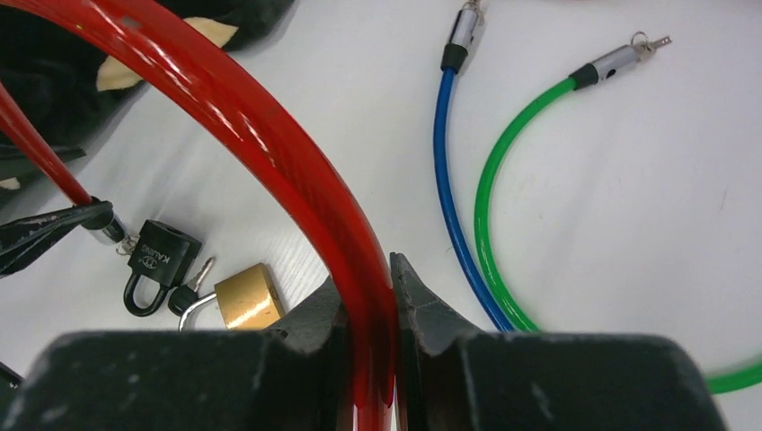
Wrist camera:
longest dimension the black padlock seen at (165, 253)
~9.1cm
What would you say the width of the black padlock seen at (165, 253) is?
~5.5cm
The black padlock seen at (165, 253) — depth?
~36.4cm
